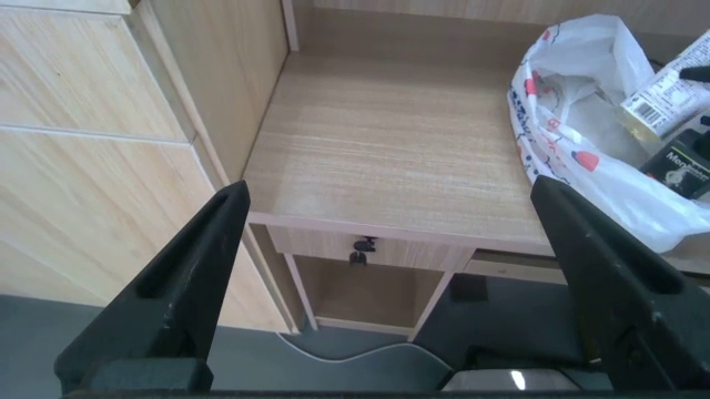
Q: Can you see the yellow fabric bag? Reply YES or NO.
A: NO
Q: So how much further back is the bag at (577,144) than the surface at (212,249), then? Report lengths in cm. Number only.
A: 31.4
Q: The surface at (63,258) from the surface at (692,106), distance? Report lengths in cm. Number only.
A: 95.0
